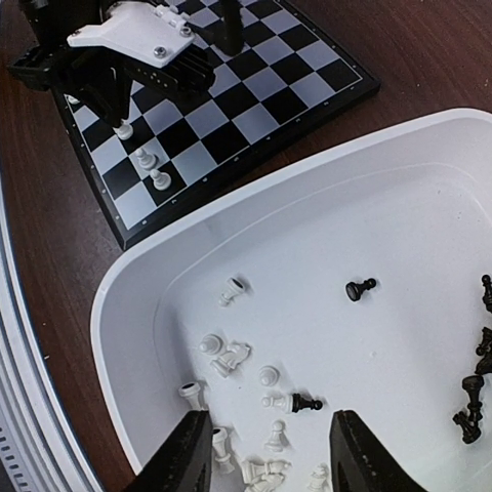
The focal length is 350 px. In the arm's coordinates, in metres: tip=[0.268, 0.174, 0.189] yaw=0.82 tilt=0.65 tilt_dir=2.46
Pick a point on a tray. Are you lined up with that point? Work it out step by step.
Tray: at (414, 128)
Spot straight below the gripper: (283, 365)
Error right in the picture ≈ 0.095 m
Error up in the picture ≈ 0.156 m
Picture right, in the arm's axes = (cos(yaw), sin(yaw)) = (cos(0.82), sin(0.82)) = (0.682, 0.731)
Picture up, in the arm's axes = (-sin(yaw), cos(yaw)) = (-0.731, 0.682)
Move = error right × picture right + error up × picture up = 0.095 × (0.682, 0.731) + 0.156 × (-0.731, 0.682) = (-0.049, 0.176) m
New position = tip + move = (0.268, 0.174) + (-0.049, 0.176) = (0.219, 0.350) m
Length of the move = √((-0.049)² + 0.176²) = 0.183 m
Lined up (within 0.02 m)? 0.183 ≥ 0.02, so no
